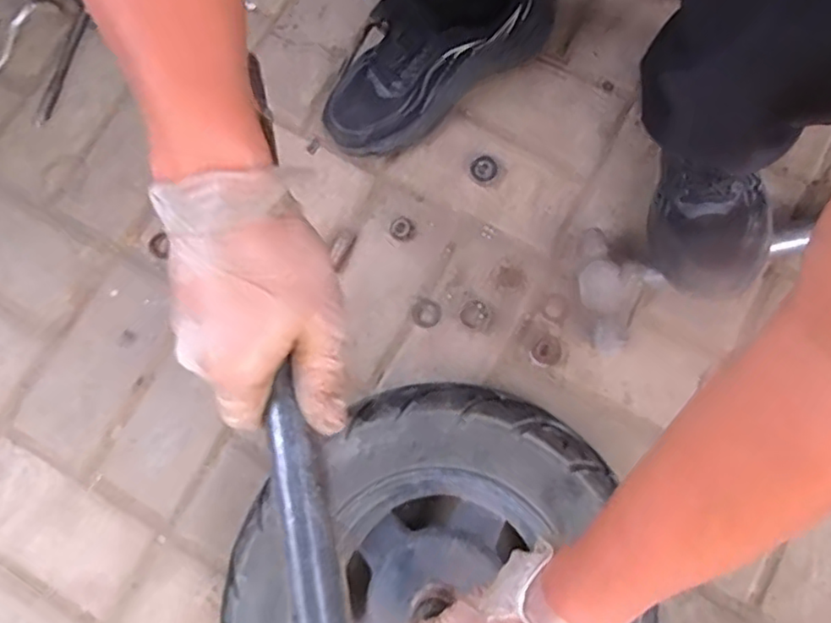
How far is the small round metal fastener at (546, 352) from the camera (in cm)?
62.0
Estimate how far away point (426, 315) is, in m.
0.64
